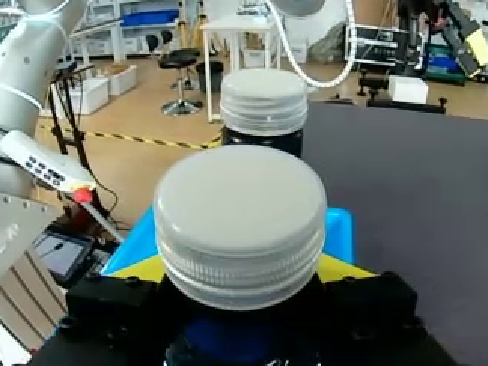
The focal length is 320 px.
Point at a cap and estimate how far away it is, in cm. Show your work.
Position in the image: (240, 208)
Edge pixels: (157, 227), (324, 227)
Apparent size = 324 − 157 = 167 px
Actual size ≈ 4.1 cm
Distance = focal length × actual size ÷ apparent size = 320 × 4.1 ÷ 167 = 7.9 cm
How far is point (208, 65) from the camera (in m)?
2.406
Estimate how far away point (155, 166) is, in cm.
186.2
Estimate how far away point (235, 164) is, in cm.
8.7
